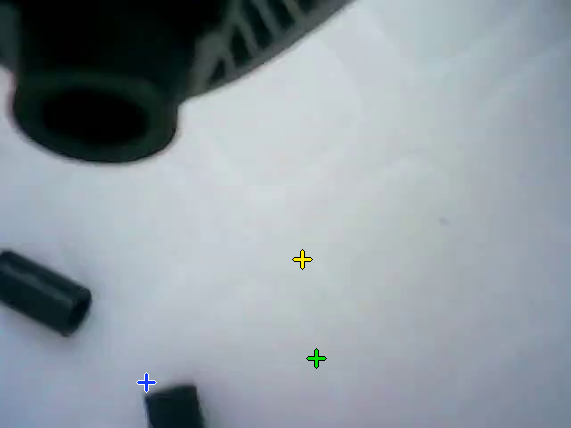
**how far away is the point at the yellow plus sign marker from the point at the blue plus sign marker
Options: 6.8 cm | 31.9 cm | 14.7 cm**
14.7 cm

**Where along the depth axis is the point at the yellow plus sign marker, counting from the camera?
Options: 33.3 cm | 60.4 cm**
33.3 cm

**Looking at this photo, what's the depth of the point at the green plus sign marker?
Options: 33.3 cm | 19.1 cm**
33.3 cm

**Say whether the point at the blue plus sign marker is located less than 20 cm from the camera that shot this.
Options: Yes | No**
No

